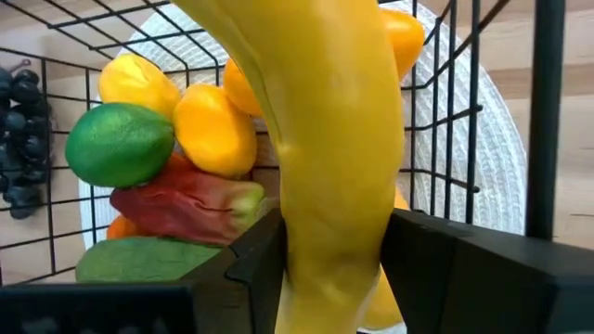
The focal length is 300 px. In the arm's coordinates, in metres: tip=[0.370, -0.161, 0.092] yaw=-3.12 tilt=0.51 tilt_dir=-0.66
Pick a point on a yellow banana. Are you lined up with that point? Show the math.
Yellow banana: at (308, 46)
Going straight down, the gripper lands at: (329, 219)
Offset right in the image ≈ 0.007 m (as if seen from straight overhead; perspective puts the point's pixel left of the landing spot)
Offset up in the image ≈ 0.049 m
Image right, in the arm's axes = (cos(yaw), sin(yaw)) = (cos(-3.12), sin(-3.12)) = (-1.000, -0.022)
Image up, in the arm's axes = (-sin(yaw), cos(yaw)) = (0.022, -1.000)
Move = offset right × image right + offset up × image up = 0.007 × (-1.000, -0.022) + 0.049 × (0.022, -1.000) = (-0.006, -0.049) m
New position = tip + move = (0.370, -0.161) + (-0.006, -0.049) = (0.364, -0.210) m
Distance to move = √((-0.006)² + (-0.049)²) = 0.049 m
Lined up (within 0.02 m)? 0.049 ≥ 0.02, so no
